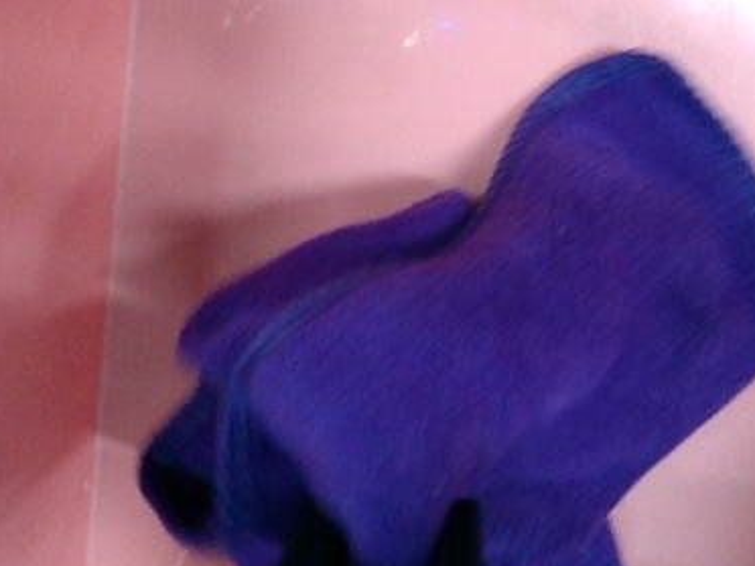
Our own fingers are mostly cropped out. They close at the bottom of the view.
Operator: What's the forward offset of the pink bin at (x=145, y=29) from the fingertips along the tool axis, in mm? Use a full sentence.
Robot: The forward offset of the pink bin at (x=145, y=29) from the gripper's fingertips along the tool axis is 21mm.
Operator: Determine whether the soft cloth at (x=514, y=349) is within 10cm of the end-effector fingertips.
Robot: yes
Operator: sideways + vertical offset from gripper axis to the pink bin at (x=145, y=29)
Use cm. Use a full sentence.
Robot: To center the pink bin at (x=145, y=29) on the tool axis, the gripper moves 5.6cm to the left and 10.9cm up.
